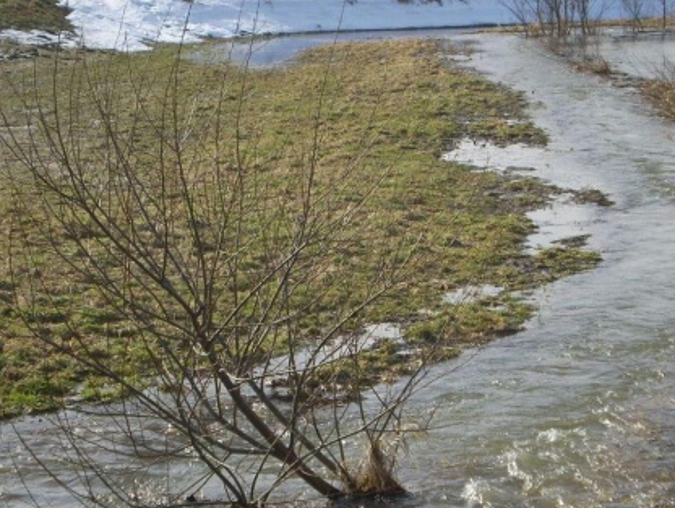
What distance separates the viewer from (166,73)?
18168 mm

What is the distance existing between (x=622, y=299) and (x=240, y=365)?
5.10 metres

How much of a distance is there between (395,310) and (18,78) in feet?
44.7

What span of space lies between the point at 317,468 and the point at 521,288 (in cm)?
428

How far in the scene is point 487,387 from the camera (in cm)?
817

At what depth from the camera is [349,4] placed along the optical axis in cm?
4471

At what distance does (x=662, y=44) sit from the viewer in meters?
32.4

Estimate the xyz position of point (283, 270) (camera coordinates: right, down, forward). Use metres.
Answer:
(-0.34, 0.10, 6.85)

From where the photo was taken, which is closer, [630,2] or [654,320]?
[654,320]

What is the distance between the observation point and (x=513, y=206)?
13.8 m

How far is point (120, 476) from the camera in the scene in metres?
6.97

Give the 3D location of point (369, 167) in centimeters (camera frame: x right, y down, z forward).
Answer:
(46, -125, 1571)

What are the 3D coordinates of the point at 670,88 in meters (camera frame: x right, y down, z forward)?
(6.89, -3.42, 22.18)

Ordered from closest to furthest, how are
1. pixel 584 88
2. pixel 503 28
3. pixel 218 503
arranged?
1. pixel 218 503
2. pixel 584 88
3. pixel 503 28

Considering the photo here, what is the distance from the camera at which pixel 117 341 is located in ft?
29.7

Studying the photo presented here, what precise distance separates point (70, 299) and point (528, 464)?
4.64 m

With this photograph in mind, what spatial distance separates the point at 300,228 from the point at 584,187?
31.5 ft

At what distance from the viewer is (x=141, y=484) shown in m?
6.85

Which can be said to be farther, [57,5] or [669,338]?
[57,5]

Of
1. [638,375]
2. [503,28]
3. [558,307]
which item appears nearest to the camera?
[638,375]

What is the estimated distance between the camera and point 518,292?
10493 mm

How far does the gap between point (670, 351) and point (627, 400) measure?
3.90ft

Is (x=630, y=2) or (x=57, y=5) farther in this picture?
(x=630, y=2)
